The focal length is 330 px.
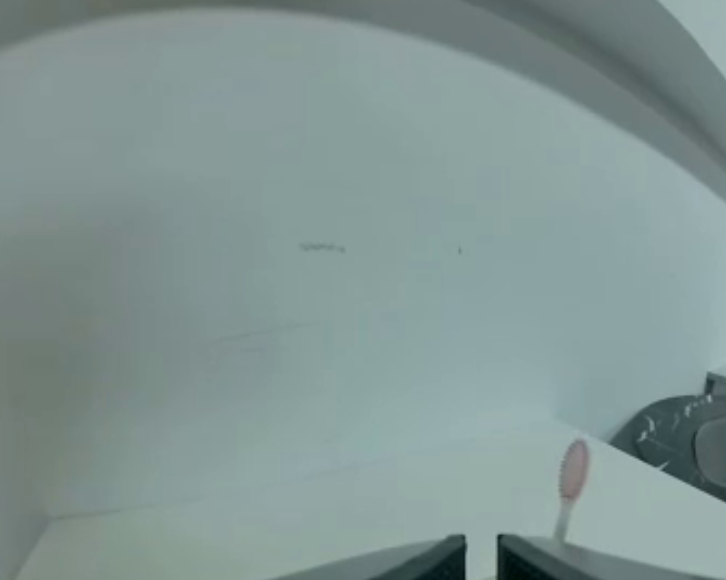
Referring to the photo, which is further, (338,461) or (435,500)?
(338,461)

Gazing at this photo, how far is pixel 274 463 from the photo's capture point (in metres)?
0.39

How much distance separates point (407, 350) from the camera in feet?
1.38

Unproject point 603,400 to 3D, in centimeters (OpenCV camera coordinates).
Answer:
(47.8, 21.0, 51.5)

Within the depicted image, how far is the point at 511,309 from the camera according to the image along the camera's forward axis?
0.46 m

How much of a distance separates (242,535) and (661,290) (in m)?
0.89

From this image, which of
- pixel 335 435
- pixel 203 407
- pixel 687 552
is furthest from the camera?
pixel 335 435

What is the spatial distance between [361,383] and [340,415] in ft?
0.16

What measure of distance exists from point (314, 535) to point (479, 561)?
0.17 m

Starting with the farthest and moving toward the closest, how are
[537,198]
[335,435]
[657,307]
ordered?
1. [657,307]
2. [537,198]
3. [335,435]

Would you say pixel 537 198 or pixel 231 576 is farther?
pixel 537 198

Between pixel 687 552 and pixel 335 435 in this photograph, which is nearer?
pixel 687 552

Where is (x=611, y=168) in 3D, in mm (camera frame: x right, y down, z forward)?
(427, -253, 492)

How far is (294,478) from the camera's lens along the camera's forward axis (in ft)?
1.28

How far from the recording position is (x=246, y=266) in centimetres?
37.9

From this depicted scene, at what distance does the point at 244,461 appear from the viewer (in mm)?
377

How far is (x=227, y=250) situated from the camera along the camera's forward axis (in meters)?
0.37

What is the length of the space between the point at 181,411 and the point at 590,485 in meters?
0.50

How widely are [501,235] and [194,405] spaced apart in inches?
17.51

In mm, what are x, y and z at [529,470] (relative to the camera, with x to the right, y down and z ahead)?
(206, 232, 342)

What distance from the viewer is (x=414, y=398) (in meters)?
0.42

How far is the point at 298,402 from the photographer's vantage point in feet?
1.29

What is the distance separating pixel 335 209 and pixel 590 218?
41.9cm
